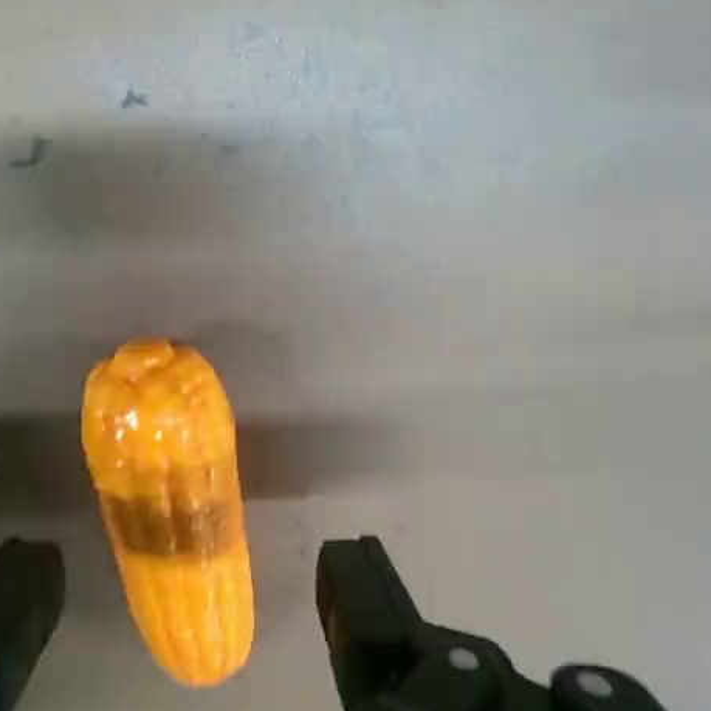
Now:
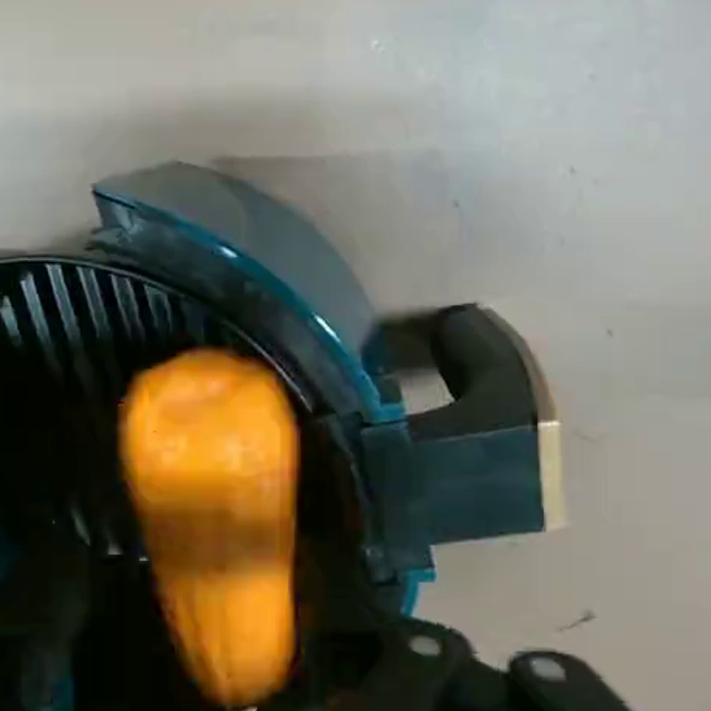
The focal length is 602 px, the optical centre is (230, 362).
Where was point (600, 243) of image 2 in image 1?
out of view
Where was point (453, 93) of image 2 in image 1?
out of view
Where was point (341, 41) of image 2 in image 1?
out of view
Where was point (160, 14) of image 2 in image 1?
out of view
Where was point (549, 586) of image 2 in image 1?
out of view
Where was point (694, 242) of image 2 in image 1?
out of view
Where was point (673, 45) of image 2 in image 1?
out of view
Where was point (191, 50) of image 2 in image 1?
out of view
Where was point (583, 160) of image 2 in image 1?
out of view
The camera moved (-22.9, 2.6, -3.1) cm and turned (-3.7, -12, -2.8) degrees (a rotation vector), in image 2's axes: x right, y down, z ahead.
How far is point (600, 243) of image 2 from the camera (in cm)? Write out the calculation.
Same point in image 1: out of view, so can't triangulate
Depth ≈ 24.9 cm
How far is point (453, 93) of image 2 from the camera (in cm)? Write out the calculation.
Same point in image 1: out of view, so can't triangulate
Depth ≈ 23.7 cm
